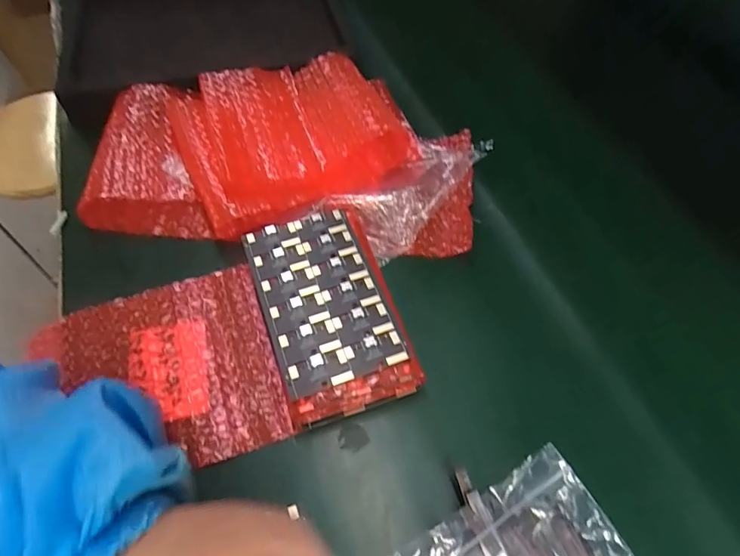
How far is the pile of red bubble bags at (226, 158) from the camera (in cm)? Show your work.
Edges: (77, 207), (419, 153)
Actual size ≈ 30.9 cm
Size in pixels = √((419 - 77)² + (207 - 153)²) = 346 px
Focal length ≈ 460 px
Distance from the camera = focal length × actual size / size in pixels = 460 × 30.9 / 346 = 41.1 cm
